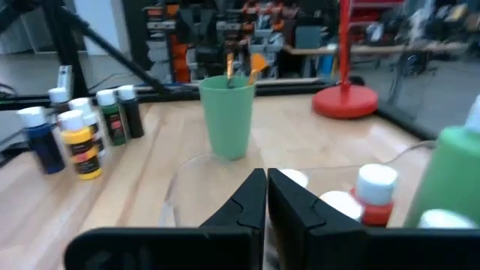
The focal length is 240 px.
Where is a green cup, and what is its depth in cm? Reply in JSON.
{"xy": [227, 102], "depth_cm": 34.6}
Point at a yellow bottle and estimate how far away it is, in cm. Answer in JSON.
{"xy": [77, 136], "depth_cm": 32.8}
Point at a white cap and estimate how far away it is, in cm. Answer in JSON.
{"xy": [377, 175], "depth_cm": 18.8}
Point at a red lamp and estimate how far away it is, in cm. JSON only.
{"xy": [343, 101], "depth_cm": 54.9}
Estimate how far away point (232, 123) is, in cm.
36.9
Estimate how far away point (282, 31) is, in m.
2.134
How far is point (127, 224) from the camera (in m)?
0.282
